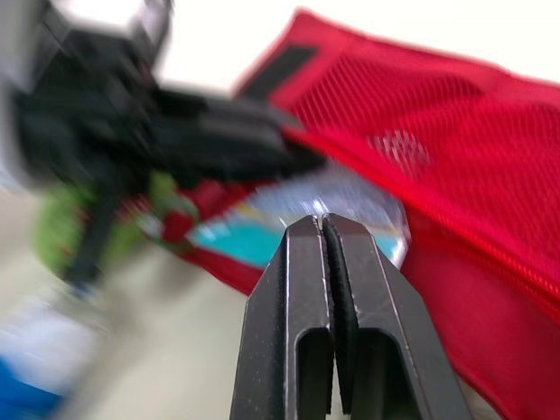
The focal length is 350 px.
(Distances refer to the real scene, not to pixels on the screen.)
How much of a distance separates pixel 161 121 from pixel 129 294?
0.076m

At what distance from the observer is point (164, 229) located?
15.1 cm

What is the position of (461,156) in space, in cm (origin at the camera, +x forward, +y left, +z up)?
(12.9, -6.7, 2.0)

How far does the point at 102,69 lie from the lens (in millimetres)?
110

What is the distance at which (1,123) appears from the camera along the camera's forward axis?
0.103m

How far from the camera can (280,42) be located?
204 millimetres

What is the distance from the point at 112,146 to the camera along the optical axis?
120 millimetres

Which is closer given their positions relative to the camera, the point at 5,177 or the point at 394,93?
the point at 5,177

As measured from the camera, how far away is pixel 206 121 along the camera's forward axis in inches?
4.97

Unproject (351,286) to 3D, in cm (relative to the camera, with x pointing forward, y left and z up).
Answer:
(6.3, -1.3, -1.4)

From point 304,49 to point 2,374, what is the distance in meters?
0.195

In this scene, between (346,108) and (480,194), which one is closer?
(480,194)

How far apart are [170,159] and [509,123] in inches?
5.16

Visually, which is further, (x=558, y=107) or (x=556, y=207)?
(x=558, y=107)

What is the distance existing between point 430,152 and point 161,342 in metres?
0.128

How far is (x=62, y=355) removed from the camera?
12.5 centimetres

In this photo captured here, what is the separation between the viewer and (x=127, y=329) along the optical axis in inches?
5.57

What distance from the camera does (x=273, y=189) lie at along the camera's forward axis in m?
0.140

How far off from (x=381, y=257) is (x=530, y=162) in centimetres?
8.9

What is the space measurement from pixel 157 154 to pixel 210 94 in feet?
0.104

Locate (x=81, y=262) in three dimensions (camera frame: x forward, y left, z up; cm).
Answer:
(12.6, 7.1, -1.9)
